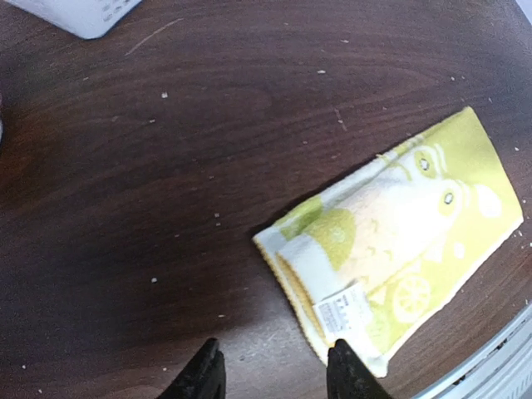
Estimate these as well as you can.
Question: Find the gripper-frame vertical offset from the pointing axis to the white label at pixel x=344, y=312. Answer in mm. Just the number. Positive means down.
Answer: 38

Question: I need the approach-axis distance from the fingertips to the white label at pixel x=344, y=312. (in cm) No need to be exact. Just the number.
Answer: 6

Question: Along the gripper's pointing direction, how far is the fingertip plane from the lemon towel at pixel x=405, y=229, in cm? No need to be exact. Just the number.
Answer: 10

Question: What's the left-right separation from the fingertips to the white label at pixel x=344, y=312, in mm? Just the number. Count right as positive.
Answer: 42

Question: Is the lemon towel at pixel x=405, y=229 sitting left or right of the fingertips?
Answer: right

